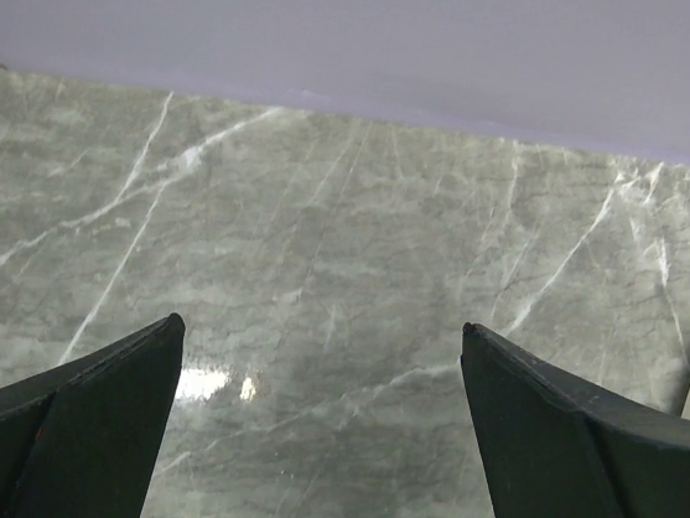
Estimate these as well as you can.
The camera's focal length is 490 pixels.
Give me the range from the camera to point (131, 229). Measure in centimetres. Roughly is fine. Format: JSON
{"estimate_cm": 28}
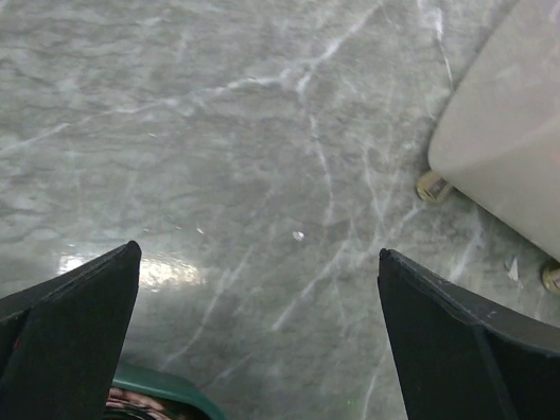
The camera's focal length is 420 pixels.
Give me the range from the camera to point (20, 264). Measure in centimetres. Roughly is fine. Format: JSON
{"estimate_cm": 26}
